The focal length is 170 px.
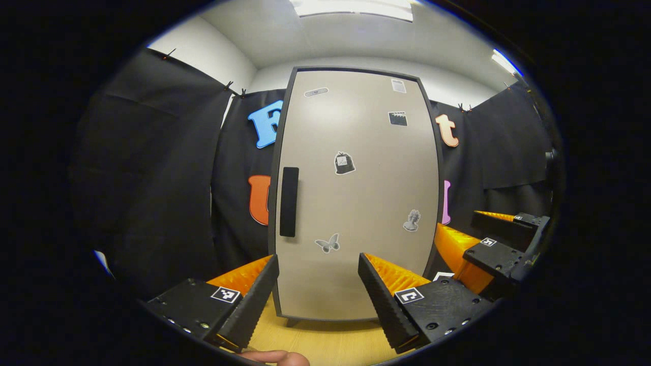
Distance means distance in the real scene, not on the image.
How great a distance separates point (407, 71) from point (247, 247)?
2177mm

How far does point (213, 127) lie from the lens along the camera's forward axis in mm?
803

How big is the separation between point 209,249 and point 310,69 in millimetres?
1153

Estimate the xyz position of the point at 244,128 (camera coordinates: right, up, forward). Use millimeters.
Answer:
(-524, 420, 921)

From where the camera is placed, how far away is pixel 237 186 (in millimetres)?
846

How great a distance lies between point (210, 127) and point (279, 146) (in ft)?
2.65

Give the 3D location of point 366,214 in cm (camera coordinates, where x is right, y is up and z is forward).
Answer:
(8.8, -7.2, 32.8)

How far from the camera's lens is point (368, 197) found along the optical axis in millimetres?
331

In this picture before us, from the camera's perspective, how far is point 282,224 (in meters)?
0.31

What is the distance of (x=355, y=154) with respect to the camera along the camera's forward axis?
0.34m

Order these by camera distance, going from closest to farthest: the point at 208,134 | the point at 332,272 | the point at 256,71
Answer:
the point at 332,272 < the point at 208,134 < the point at 256,71

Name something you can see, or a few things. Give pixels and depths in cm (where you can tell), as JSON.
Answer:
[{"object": "black vertical handle", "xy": [289, 201], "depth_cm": 31.1}, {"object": "wooden tabletop", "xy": [325, 341]}]

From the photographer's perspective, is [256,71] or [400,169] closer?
[400,169]

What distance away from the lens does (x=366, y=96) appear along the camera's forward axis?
357mm

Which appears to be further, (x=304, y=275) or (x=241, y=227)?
(x=241, y=227)

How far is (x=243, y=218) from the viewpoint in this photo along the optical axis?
817 millimetres

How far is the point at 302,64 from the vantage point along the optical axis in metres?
1.35
